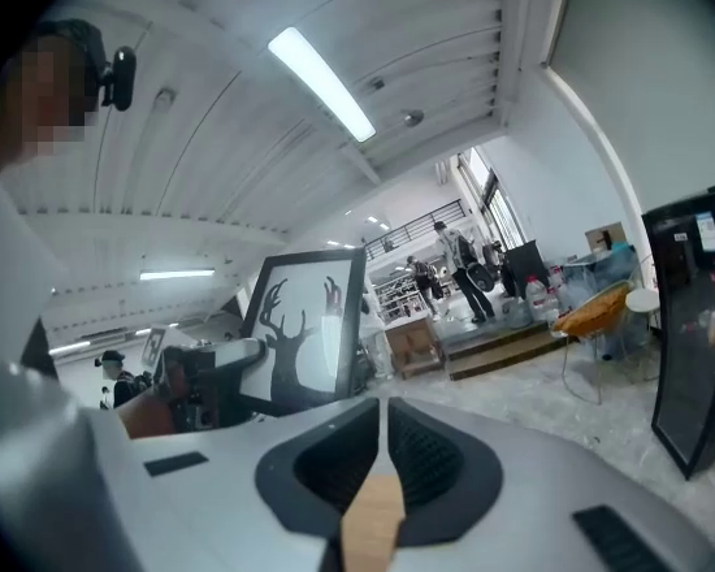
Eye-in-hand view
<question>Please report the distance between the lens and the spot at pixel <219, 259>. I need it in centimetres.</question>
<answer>329.5 cm</answer>
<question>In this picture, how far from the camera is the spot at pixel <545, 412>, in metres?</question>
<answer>0.795 m</answer>
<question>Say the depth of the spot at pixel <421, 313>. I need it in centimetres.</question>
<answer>243.2 cm</answer>
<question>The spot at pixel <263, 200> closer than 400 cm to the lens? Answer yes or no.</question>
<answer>Yes</answer>
